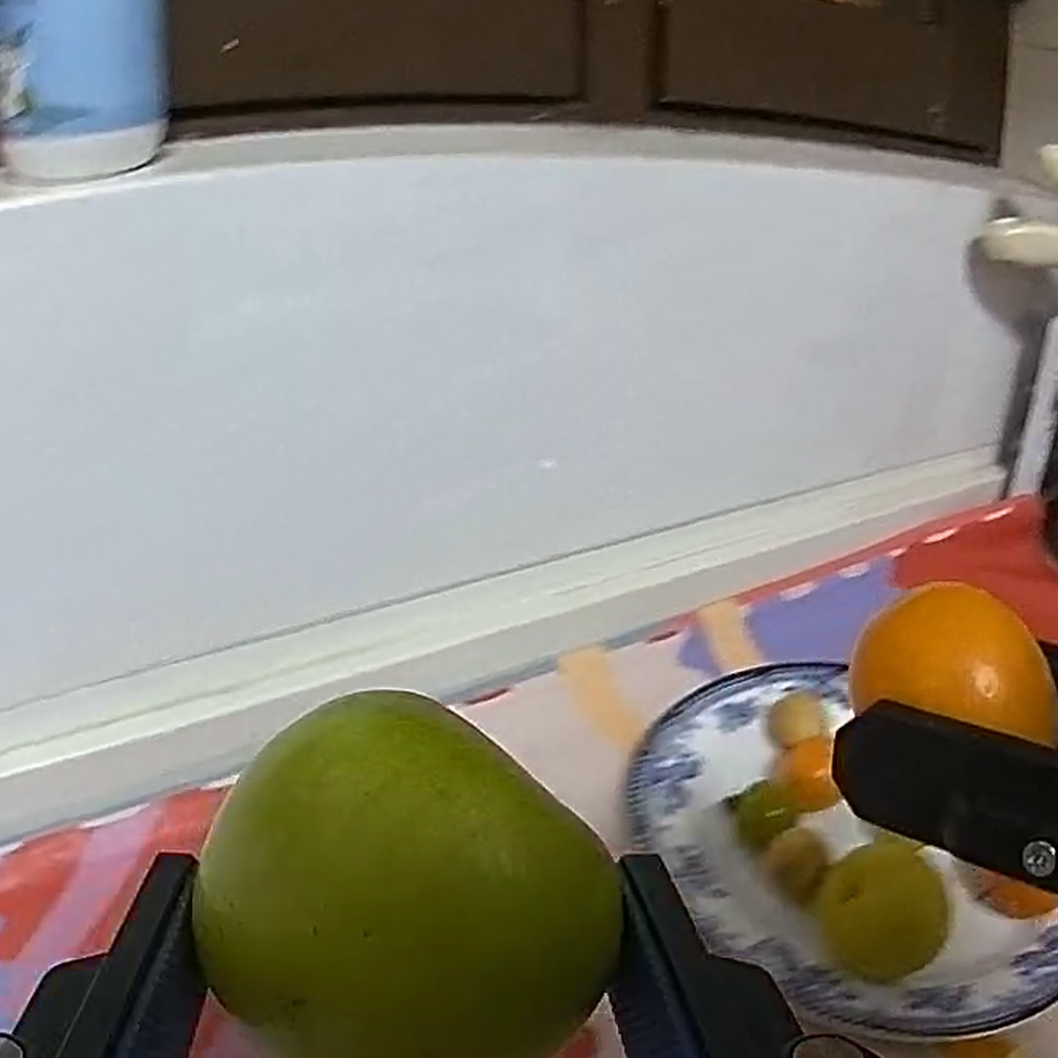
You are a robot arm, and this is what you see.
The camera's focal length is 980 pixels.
quick one: does the blue-patterned white plate near (x=1003, y=971) move right or left to get to the green apple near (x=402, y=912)?
A) right
B) left
-> B
With the blue-patterned white plate near (x=1003, y=971) as the destination, does the green apple travel closer to the camera or farther from the camera?
A) farther
B) closer
-> A
Is the green apple narrow enough for the fingers, given they open to 70 mm?
A) Yes
B) No
-> A
